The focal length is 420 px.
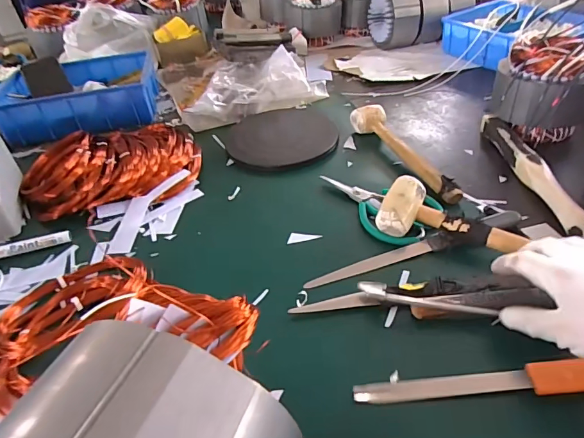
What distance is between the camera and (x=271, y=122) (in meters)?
0.811

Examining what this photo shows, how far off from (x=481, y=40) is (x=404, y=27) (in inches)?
8.09

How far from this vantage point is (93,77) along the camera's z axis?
949 millimetres

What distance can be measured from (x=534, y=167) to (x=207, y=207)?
0.473m

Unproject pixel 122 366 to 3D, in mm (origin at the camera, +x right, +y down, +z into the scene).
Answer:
(-80, 70, 204)

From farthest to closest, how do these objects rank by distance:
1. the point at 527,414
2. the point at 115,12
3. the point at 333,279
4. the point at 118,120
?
the point at 115,12 → the point at 118,120 → the point at 333,279 → the point at 527,414

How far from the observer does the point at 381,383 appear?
1.225 ft

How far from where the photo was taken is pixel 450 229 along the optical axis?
49.3 centimetres

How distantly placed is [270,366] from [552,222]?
39.9cm

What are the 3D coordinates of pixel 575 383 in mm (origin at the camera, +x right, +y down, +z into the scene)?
(237, 137, 344)

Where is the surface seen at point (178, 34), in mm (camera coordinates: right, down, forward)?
(-289, -470, 1087)

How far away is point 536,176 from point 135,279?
1.789 ft

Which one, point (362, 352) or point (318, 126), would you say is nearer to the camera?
point (362, 352)

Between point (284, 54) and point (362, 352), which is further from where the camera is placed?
point (284, 54)

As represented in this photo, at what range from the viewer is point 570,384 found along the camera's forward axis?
0.345 m

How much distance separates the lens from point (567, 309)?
32.1 cm

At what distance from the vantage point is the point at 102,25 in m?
1.040

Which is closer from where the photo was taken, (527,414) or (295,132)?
(527,414)

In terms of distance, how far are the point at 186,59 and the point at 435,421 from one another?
1.033 metres

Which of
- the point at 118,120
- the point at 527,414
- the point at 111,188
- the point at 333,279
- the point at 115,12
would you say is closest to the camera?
the point at 527,414

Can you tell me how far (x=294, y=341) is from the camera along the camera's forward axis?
0.418 metres

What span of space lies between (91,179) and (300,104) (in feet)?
1.359

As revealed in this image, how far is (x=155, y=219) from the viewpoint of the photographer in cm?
61.2
